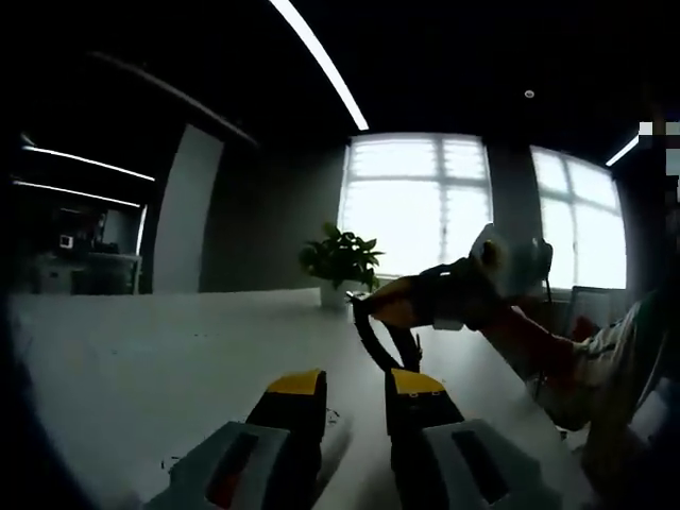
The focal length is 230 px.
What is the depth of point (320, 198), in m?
2.524
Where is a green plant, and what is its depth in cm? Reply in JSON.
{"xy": [341, 257], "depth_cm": 92.7}
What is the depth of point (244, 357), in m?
0.330
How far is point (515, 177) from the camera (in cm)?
180.8
